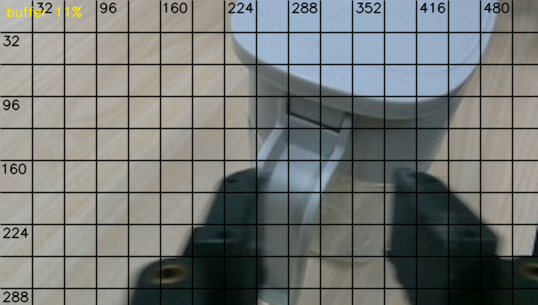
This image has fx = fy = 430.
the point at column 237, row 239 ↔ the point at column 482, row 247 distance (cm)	4
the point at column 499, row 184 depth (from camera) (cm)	23
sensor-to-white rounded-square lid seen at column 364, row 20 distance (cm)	13
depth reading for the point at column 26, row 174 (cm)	23
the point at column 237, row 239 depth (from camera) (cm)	8
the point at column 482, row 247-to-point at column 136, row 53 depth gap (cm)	22
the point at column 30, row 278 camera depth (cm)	19
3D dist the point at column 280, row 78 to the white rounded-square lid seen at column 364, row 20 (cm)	3
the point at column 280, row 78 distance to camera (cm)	11
